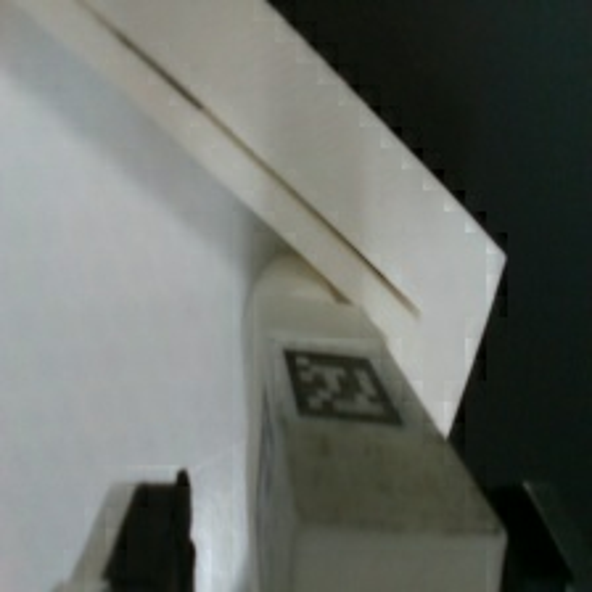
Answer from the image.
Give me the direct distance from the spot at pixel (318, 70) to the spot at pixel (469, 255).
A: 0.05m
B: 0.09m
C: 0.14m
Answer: A: 0.05m
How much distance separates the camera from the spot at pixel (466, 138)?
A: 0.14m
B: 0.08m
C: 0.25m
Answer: A: 0.14m
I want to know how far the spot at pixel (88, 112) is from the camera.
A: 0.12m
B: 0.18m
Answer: A: 0.12m
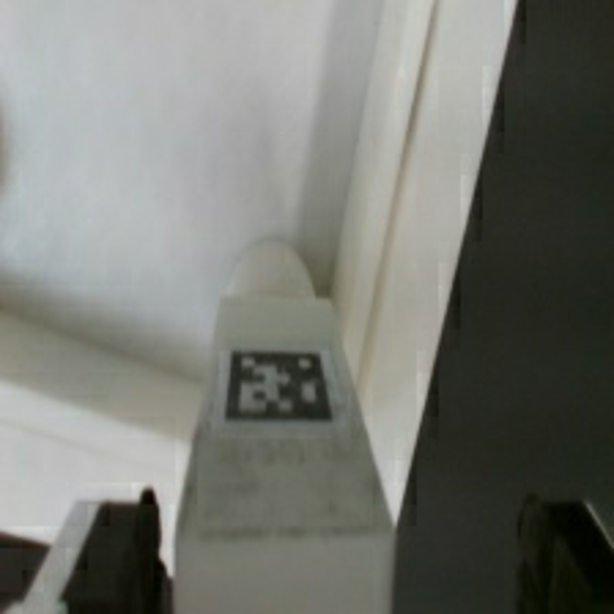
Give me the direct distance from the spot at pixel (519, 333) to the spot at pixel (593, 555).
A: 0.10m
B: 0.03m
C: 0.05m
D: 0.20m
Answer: A: 0.10m
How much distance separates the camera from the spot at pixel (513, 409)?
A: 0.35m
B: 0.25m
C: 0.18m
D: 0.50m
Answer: C: 0.18m
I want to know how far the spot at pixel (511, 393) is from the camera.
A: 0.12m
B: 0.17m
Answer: B: 0.17m
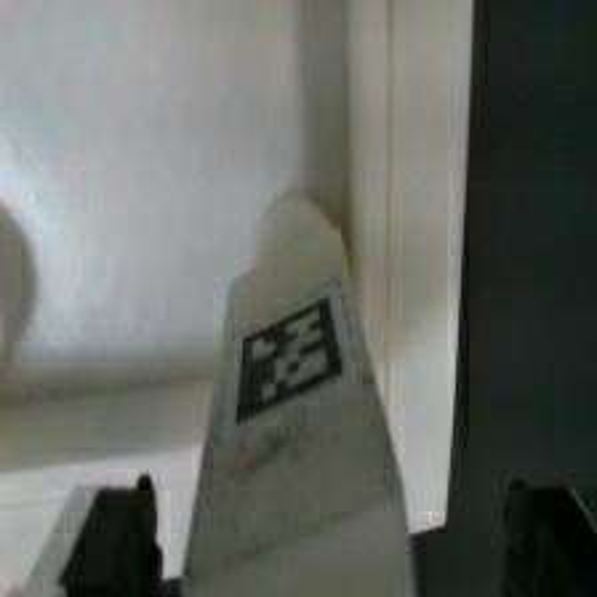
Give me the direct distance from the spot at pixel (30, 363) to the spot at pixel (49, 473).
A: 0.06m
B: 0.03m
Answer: B: 0.03m
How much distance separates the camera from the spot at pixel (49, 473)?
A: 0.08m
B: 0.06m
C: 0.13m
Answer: C: 0.13m
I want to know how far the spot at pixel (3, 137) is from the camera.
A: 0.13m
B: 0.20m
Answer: A: 0.13m
